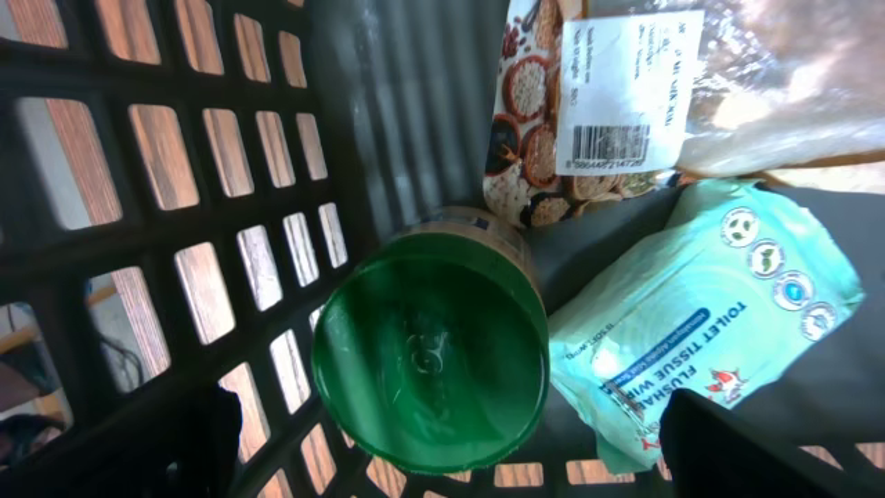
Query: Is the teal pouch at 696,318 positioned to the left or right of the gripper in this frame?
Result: right
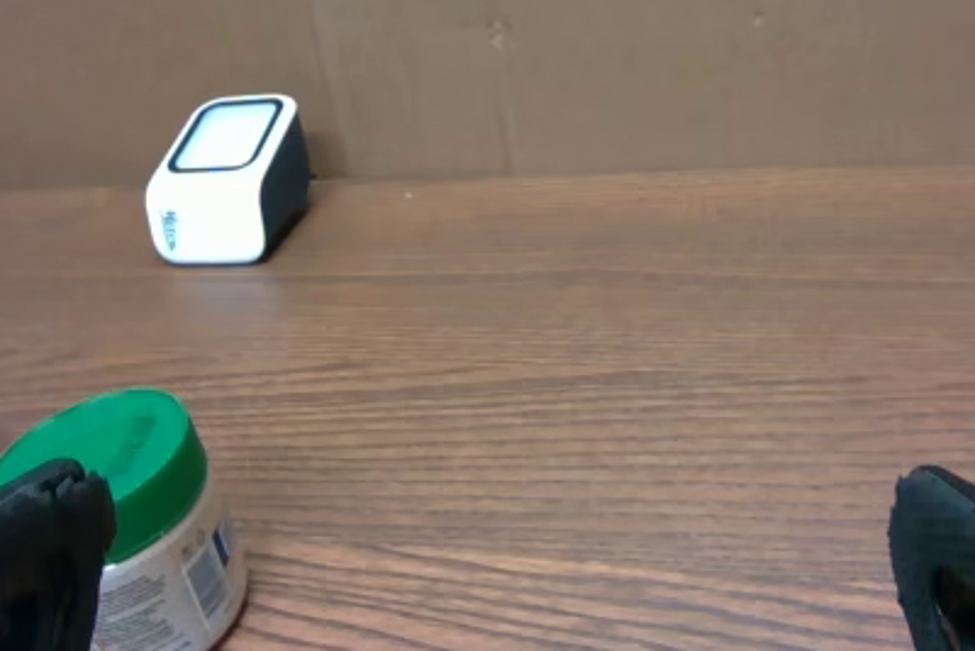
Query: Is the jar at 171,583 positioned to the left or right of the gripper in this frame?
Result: left
